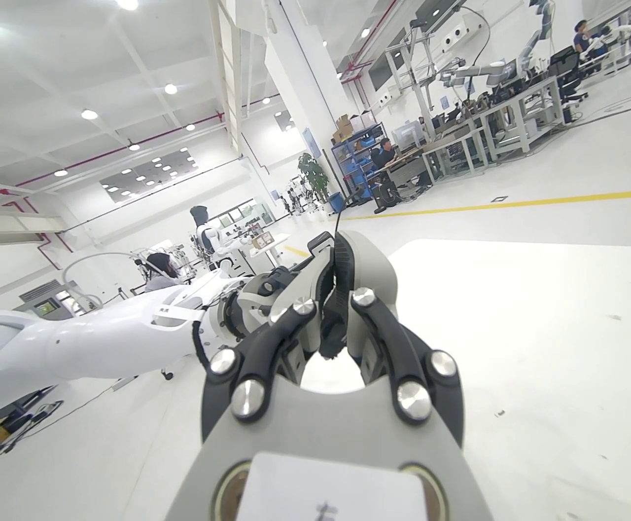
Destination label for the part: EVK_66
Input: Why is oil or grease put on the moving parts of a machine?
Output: It reduces friction, so the parts move smoothly and wear out more slowly.
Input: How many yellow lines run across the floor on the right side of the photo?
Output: There is one yellow line on the floor on the right side.
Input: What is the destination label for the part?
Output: The destination label for the part is EVK_66.
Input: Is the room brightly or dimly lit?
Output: The room is brightly lit, with white areas that look washed out.
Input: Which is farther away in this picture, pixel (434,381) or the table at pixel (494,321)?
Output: The table at pixel (494,321)
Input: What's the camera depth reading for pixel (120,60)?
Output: 381.2 centimetres
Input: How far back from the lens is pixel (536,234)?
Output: 158.3 centimetres
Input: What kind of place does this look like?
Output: It looks like a large indoor robotics lab or workshop with a pale floor and white walls.
